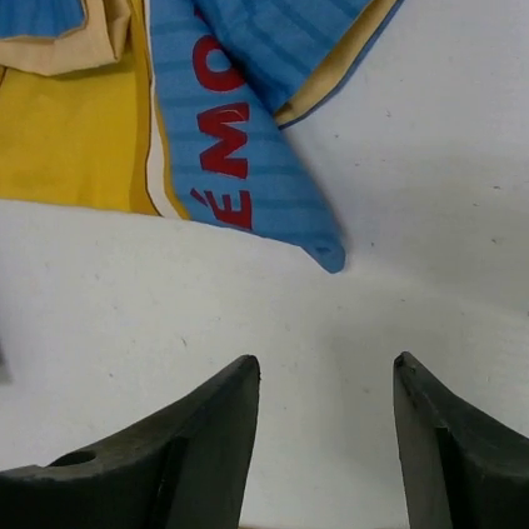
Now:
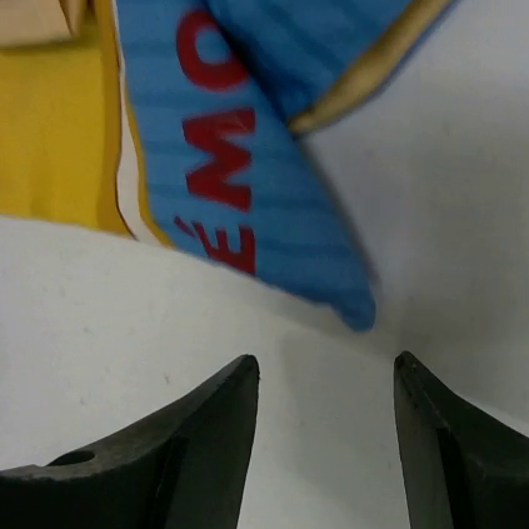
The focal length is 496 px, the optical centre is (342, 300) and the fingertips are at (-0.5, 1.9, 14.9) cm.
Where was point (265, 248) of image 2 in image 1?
[259, 205]
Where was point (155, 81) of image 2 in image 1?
[177, 89]
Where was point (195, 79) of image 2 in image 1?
[206, 84]
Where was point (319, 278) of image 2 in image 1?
[298, 225]
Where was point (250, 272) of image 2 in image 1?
[248, 226]
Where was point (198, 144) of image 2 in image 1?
[208, 131]
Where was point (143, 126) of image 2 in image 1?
[168, 122]
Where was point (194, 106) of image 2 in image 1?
[205, 104]
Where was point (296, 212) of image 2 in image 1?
[282, 182]
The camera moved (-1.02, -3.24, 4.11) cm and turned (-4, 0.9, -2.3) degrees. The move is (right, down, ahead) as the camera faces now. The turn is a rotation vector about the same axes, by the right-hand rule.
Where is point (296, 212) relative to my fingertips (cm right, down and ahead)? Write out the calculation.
In image 1: (282, 182)
Lens distortion: small
Without the rotation = (282, 182) rotated by (4, -0.9, 2.3) degrees = (278, 142)
Disparity in y = 142 − 212 = -70 px
Pixels from centre = 142 − 300 = -158 px
Depth = (focal length × move down − pixels from centre × move ahead) / disparity = (496 × (-3.24) − (-158) × 4.11) / (-70) = (-1607.04 − (-649.38)) / (-70) = -957.66 / (-70) = 13.7 cm
Right of the camera = (x − centre x) × depth / focal length = (296 − 342) × 13.7 / 496 = -1.3 cm
Down from the camera = (y − centre y) × depth / focal length = (212 − 300) × 13.7 / 496 = -2.4 cm
From the fingertips = (right, down, depth) − fingertips = (-1.3, -2.4, 13.7) − (-0.5, 1.9, 14.9) = (-0.8, -4.3, -1.2) cm
Between the fingers? no
